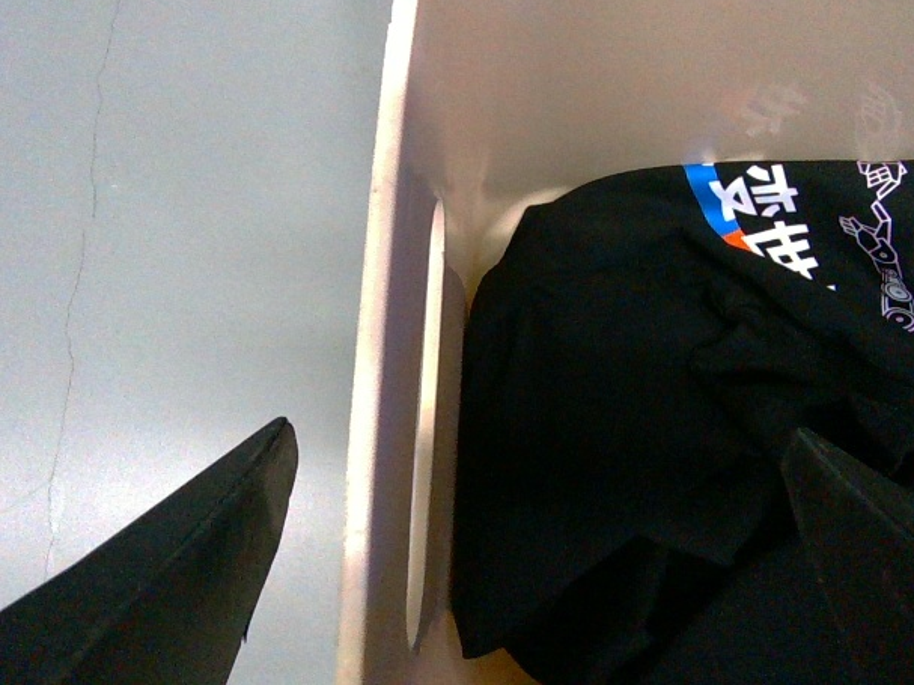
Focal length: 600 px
How far left/right must the TCP travel to sit in line with the black garment located at column 648, row 357? Answer in mm. Positive means right. 58
How far must the jaws travel forward to reach the level of the black garment located at column 648, row 357? Answer in mm. 129
